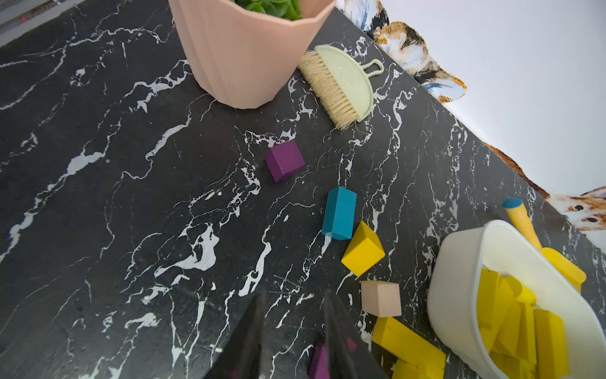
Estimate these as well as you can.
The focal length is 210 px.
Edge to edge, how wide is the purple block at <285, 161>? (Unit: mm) 37mm.
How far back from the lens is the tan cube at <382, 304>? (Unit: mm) 216mm.
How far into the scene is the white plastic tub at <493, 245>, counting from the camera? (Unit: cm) 29cm.
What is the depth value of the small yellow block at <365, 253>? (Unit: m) 0.23m.
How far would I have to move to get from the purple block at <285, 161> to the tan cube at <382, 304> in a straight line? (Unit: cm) 17cm.
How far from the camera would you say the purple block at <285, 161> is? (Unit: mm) 219mm.
